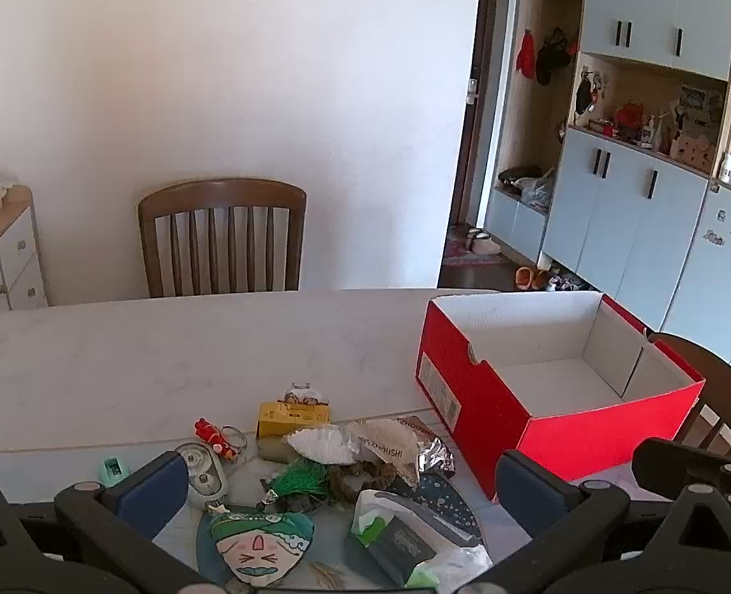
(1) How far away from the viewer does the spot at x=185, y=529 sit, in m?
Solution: 0.343
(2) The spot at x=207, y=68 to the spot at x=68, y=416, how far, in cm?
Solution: 98.8
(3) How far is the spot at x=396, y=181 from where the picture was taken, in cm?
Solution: 144.3
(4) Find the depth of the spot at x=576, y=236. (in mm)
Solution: 2496
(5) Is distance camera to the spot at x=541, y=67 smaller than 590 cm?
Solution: Yes.
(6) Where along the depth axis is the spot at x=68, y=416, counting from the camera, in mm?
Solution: 435
